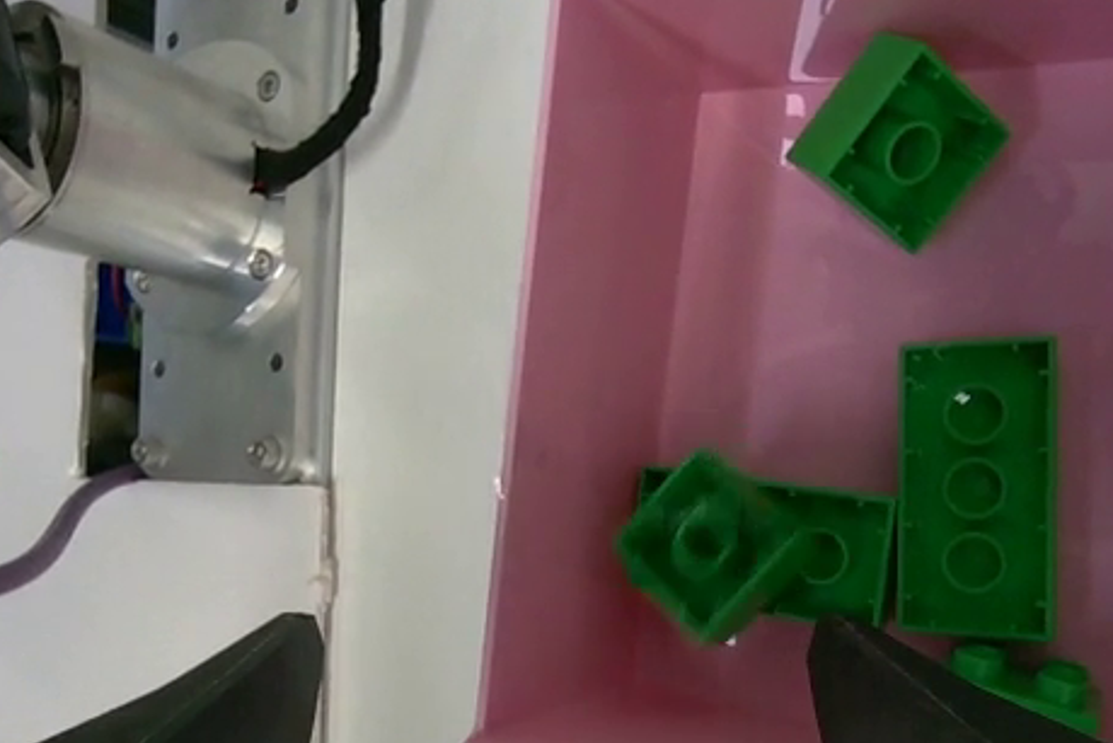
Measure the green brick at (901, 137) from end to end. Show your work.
Real size ~ 3.6 cm
Opposite edges: (837, 87), (967, 189)
Size in the image = sqrt((967 - 837)**2 + (189 - 87)**2) = 165 px
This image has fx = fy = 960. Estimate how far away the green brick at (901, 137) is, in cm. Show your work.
Distance from the camera = focal length * real size / size in the image = 960 * 3.6 / 165 = 20.9 cm
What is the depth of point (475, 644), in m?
0.285
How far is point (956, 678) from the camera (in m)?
0.113
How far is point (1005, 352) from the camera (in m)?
0.201
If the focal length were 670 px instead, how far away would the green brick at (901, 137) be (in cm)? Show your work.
Distance from the camera = focal length * real size / size in the image = 670 * 3.6 / 165 = 14.6 cm
